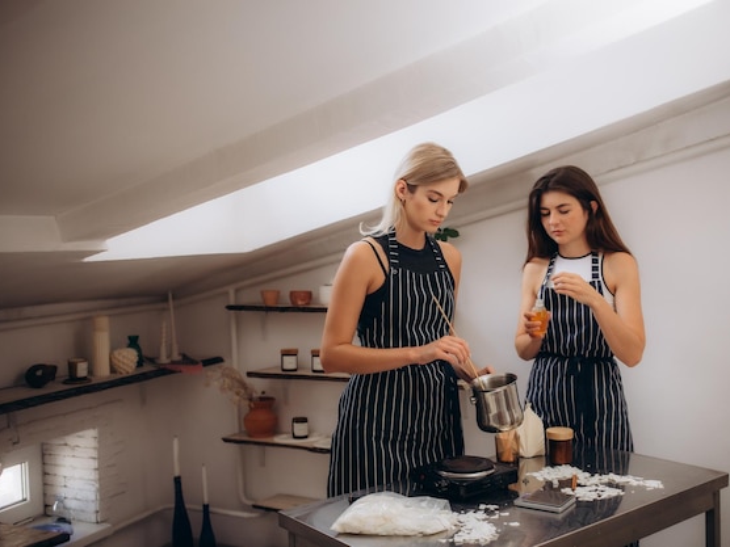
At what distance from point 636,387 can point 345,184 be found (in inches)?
67.4

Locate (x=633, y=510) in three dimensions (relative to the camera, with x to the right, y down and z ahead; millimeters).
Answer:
(678, 600, 1835)

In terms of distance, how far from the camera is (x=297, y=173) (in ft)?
12.7

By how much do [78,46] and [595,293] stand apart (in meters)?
1.74

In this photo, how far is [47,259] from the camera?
3.00 m

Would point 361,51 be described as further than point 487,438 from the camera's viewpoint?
No

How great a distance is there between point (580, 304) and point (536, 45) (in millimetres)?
943

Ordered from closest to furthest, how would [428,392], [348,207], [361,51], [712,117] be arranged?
[361,51], [428,392], [712,117], [348,207]

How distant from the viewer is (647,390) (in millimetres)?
3251

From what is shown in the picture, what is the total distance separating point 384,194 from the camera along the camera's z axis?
362cm

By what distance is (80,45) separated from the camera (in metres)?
1.55

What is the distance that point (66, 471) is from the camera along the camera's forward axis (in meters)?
4.30

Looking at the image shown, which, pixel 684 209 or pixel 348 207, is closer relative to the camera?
pixel 684 209

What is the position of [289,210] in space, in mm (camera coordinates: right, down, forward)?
(-404, -338, 3938)

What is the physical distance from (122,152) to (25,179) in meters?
0.30

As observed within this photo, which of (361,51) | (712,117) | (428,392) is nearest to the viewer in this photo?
(361,51)

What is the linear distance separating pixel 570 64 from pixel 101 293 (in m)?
2.71

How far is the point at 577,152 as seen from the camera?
3281mm

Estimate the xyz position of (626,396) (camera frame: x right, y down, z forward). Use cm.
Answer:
(119, 56, 329)

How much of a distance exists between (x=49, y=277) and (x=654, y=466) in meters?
2.62

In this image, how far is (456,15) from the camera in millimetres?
2032

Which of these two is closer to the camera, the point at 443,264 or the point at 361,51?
the point at 361,51

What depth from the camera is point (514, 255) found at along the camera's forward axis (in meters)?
3.60
